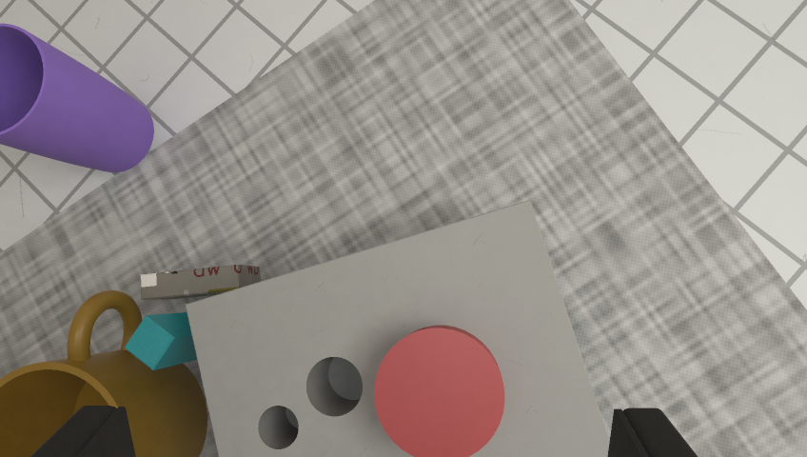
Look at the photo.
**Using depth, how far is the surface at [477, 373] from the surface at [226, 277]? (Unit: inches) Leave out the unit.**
6.0

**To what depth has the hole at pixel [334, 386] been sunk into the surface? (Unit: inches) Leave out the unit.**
1.4

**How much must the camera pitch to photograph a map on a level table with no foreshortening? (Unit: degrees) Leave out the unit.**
10

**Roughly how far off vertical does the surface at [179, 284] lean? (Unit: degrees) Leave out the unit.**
90

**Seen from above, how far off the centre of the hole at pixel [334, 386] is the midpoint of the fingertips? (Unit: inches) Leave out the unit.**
1.5

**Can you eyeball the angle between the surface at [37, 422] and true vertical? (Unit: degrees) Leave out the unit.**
1

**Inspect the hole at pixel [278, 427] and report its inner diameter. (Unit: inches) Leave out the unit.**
0.7

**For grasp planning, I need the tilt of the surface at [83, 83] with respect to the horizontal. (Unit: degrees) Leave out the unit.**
89

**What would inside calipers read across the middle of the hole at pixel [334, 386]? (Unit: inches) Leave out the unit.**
1.0

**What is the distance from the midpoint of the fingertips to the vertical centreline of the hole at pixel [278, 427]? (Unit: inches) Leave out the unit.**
2.6

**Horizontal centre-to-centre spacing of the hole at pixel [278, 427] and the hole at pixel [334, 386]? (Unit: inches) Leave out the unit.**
1.2

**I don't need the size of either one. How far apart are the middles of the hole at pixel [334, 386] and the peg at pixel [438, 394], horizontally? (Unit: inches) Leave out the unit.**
1.8

